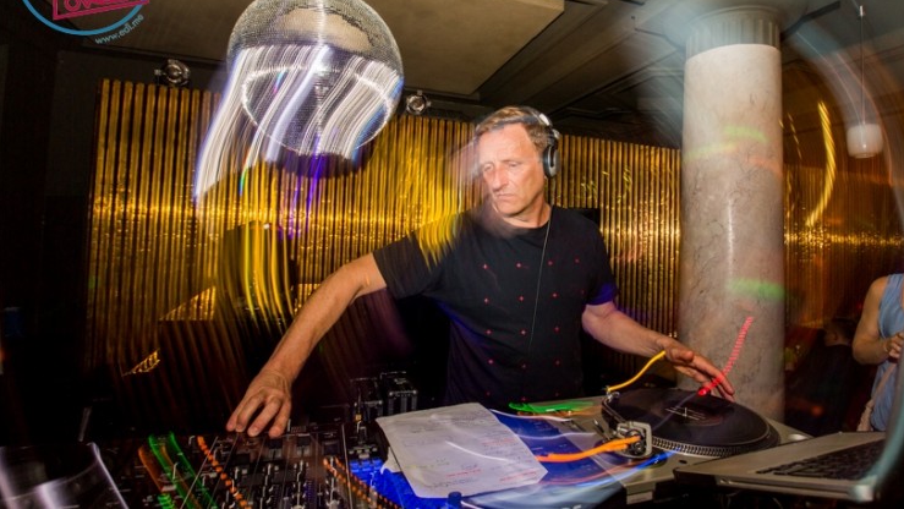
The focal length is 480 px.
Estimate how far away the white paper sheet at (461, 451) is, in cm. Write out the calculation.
Opposite edges: (376, 420), (546, 473)
Real span: about 36.0 cm
Apparent span = sqrt((546 - 376)^2 + (473 - 420)^2) = 178 px
Depth = focal length * real span / apparent span = 480 * 36.0 / 178 = 97.1 cm
